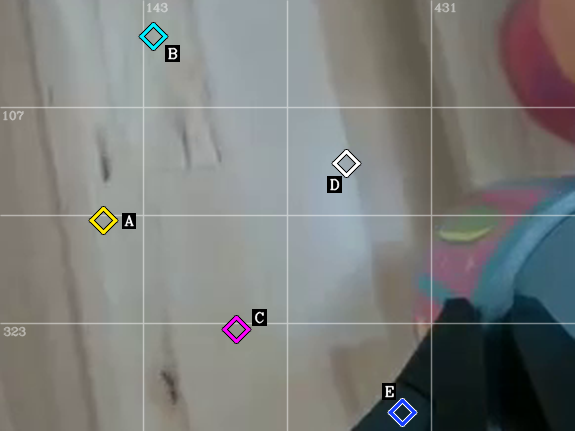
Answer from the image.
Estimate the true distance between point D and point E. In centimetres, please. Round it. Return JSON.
{"result_cm": 17}
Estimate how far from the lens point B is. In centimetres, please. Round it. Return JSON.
{"result_cm": 24}
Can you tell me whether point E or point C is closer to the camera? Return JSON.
{"result": "point E"}
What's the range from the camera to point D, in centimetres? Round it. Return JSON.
{"result_cm": 23}
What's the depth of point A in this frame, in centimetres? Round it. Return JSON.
{"result_cm": 22}
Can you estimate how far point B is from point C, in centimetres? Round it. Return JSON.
{"result_cm": 11}
